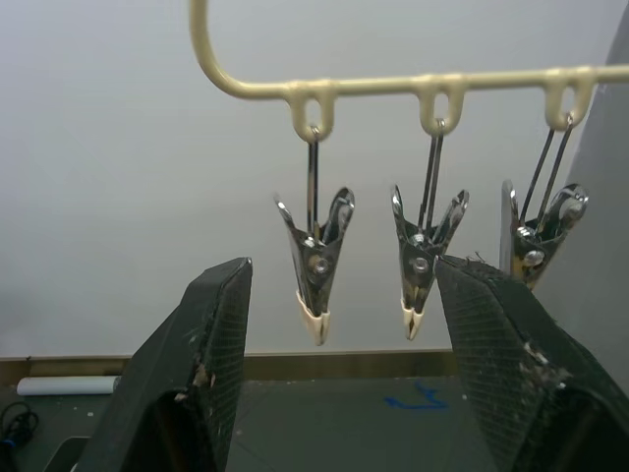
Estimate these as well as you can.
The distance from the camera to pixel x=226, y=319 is 7.5 centimetres.
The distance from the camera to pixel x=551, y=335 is 6.4 centimetres.
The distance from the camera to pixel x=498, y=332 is 7.1 centimetres.
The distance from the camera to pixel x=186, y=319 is 7.1 centimetres.
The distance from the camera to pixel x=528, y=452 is 6.3 centimetres.
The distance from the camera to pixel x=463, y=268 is 8.8 centimetres.
